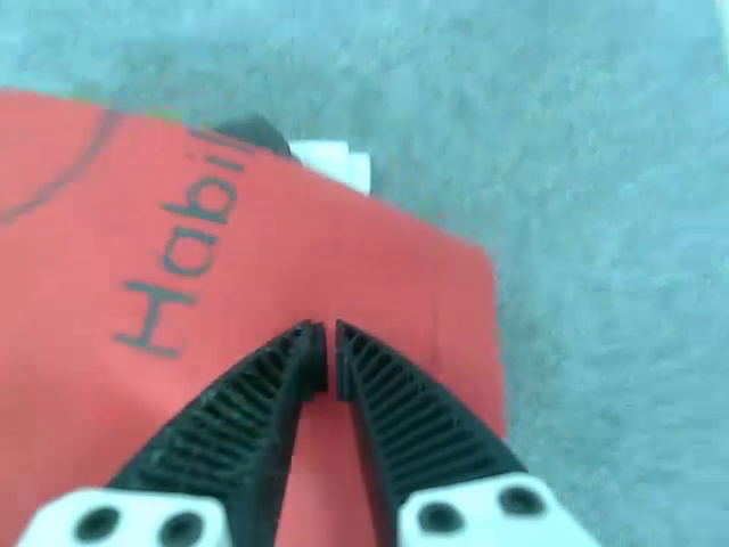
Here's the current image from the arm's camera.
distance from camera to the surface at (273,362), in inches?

4.7 inches

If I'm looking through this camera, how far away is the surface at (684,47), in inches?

12.0 inches

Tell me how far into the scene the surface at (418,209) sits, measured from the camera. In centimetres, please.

25.8 centimetres

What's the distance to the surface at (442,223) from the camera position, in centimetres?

26.0 centimetres

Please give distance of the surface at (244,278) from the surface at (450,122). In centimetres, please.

15.9 centimetres

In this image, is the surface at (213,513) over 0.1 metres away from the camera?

no

